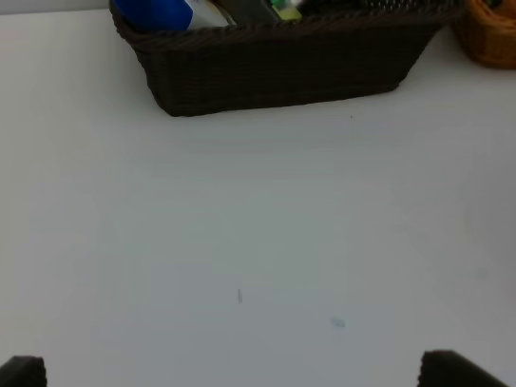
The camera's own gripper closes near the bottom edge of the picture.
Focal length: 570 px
* **sensor-to-dark basket seen at column 288, row 67 distance:** 19.9 inches.
* **the dark basket seen at column 288, row 67 L-R distance from jaws:** Right 2.4 inches.
